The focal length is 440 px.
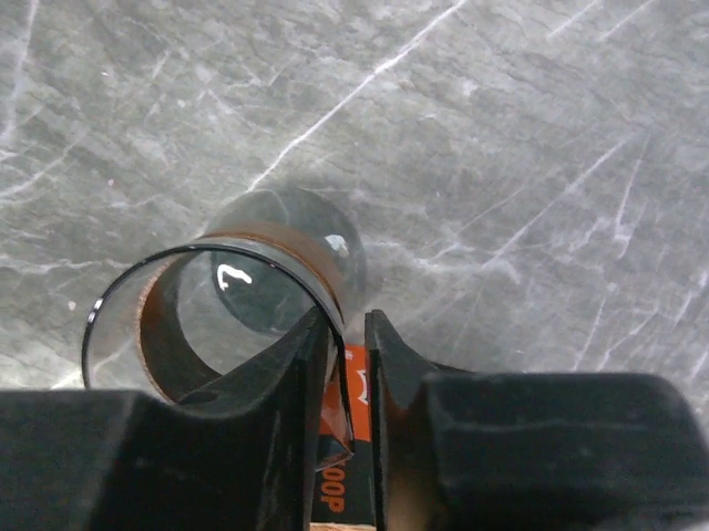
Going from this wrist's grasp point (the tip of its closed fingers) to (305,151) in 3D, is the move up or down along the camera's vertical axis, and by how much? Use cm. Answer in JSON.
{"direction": "up", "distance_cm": 7.6}

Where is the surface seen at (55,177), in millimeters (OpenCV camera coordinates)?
(-164, -45, 231)

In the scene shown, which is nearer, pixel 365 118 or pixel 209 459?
pixel 209 459

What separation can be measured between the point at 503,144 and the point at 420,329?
11.2 centimetres

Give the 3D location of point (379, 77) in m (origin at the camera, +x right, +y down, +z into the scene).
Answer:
(0.009, -0.095, 0.224)

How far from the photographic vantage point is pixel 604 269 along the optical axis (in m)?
0.249

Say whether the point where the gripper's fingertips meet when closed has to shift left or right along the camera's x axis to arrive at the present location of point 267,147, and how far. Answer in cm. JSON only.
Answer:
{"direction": "left", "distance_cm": 4.7}

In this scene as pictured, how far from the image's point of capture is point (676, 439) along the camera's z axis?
0.104 ft

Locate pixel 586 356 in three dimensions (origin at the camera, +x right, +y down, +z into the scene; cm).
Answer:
(13.4, 5.7, 26.0)

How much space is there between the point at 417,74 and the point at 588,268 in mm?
145

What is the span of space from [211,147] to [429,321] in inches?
6.05

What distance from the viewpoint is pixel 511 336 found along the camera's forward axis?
0.840 feet

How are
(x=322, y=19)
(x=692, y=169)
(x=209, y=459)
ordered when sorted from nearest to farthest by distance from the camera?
(x=209, y=459), (x=322, y=19), (x=692, y=169)

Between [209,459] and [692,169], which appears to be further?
[692,169]

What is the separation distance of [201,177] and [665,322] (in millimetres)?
280

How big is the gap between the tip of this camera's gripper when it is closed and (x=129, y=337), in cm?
7.0

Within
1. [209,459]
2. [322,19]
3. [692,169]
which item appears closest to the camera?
[209,459]

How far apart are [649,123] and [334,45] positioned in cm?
17.3

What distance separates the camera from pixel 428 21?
21.9 centimetres

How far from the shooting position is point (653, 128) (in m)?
0.232

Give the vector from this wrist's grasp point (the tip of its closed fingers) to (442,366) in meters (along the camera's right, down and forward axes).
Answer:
(0.050, 0.045, 0.108)

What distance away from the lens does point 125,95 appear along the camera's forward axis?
223 millimetres

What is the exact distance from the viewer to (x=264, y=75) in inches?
8.75

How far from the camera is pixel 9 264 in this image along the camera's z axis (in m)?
0.240

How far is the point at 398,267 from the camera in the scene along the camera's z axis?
0.245 m

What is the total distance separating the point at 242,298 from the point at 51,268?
107 mm
